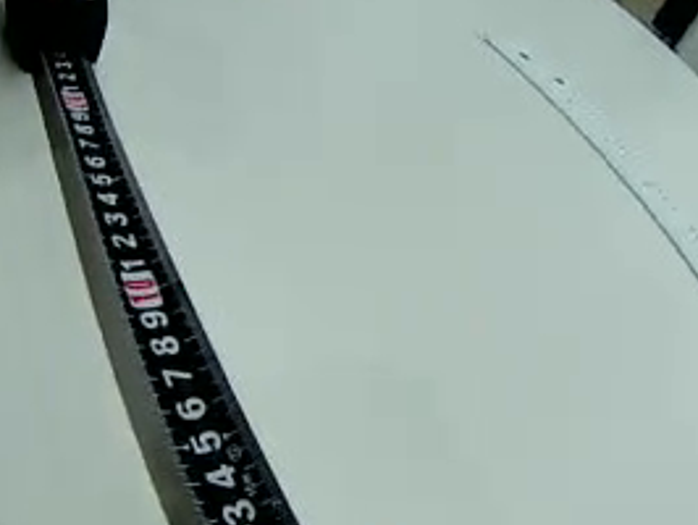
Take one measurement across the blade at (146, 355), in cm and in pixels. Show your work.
True span ≈ 2.7 cm
Endpoints: (115, 370), (204, 330)
Span in the image = sqrt((204 - 115)^2 + (370 - 330)^2) = 98 px
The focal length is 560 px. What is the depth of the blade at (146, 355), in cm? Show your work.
Distance = focal length * true span / span in the image = 560 * 2.7 / 98 = 15.4 cm
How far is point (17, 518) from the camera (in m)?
0.12
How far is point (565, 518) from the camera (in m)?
0.16
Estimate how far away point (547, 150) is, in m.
0.29
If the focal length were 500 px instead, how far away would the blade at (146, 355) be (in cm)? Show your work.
Distance = focal length * true span / span in the image = 500 * 2.7 / 98 = 13.8 cm
